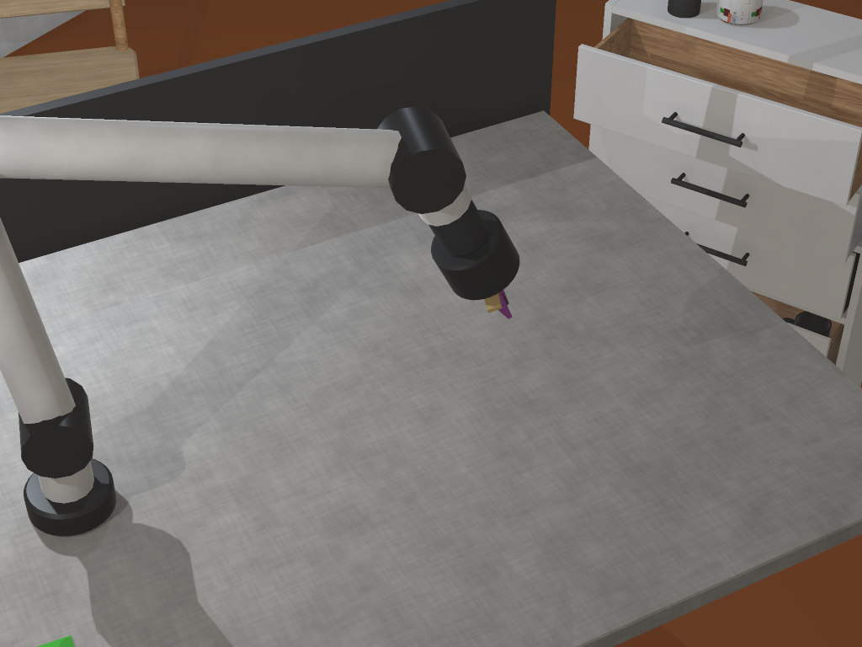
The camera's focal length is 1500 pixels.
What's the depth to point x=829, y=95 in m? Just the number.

2.70

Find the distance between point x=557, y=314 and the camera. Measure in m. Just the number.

1.97

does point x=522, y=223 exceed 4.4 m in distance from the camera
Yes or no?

No.

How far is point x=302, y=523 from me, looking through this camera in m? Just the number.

1.68

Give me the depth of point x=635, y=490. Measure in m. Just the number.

1.72

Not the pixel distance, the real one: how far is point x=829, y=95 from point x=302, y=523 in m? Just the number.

1.48

